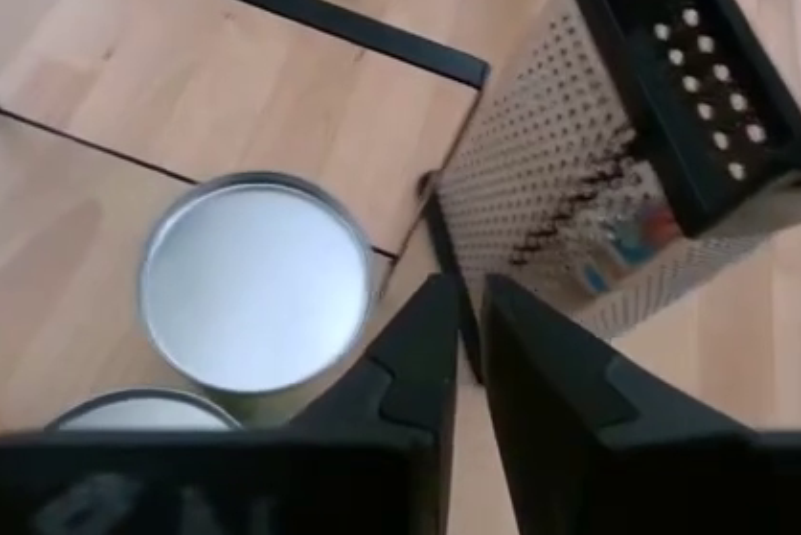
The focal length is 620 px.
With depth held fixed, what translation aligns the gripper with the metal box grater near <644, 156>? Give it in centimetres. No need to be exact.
6 right / 0 up
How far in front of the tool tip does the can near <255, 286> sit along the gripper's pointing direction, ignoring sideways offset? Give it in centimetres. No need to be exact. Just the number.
6
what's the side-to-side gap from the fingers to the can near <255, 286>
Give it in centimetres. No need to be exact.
6 left
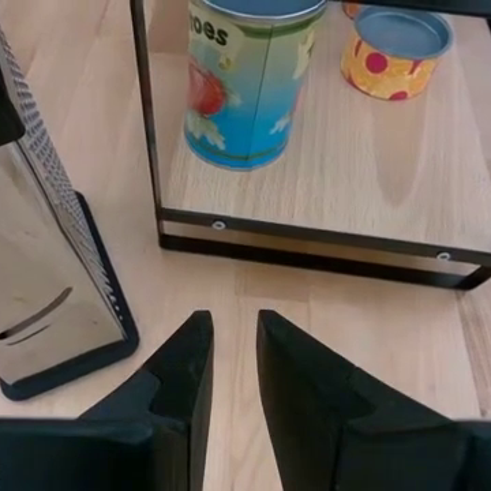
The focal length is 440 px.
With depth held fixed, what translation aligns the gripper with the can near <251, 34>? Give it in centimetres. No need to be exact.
2 right / 8 up
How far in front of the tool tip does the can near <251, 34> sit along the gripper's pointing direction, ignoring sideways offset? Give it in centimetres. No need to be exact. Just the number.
11
